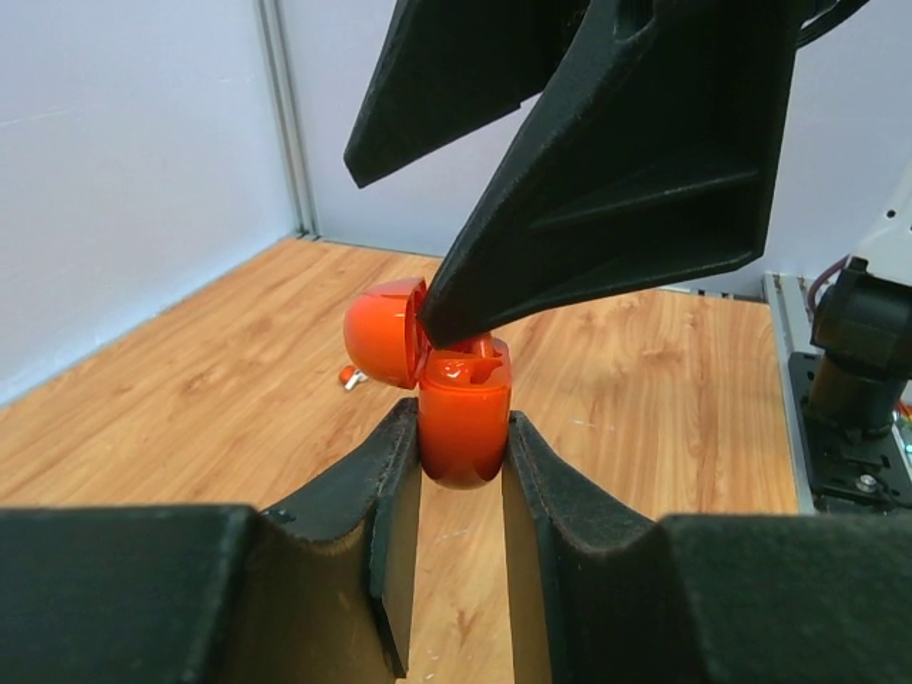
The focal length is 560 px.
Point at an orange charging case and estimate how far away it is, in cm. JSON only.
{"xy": [463, 381], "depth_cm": 11.8}
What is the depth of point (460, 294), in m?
0.123
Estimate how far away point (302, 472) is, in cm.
45.7
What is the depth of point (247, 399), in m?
0.540
